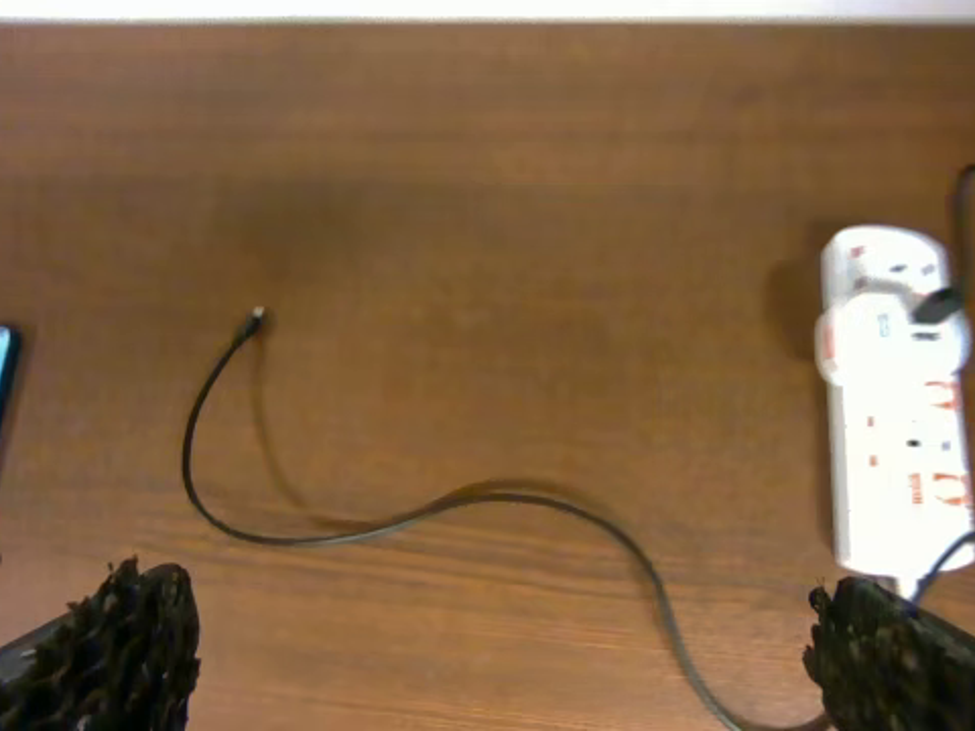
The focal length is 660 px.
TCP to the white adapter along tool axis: 25 cm
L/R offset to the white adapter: Right: 20 cm
